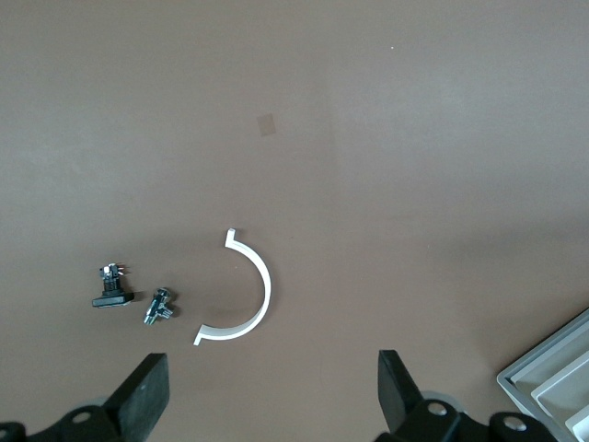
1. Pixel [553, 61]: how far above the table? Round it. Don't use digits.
Zero centimetres
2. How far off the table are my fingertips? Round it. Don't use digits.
Thirty-nine centimetres
